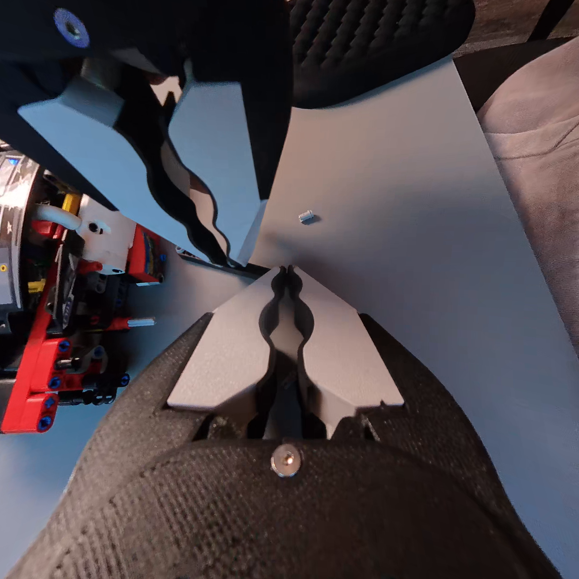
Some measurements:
In the depth comparison of the spot at column 569, row 365 and the spot at column 282, row 141, the closer one is the spot at column 282, row 141.
Out of the spot at column 311, row 115 and the spot at column 483, row 230, closest to the camera is the spot at column 483, row 230.
Of the spot at column 493, row 115 and the spot at column 259, row 342, the more distant from the viewpoint is the spot at column 493, row 115.
Looking through the camera, the spot at column 465, row 402 is about 12.9 cm away.
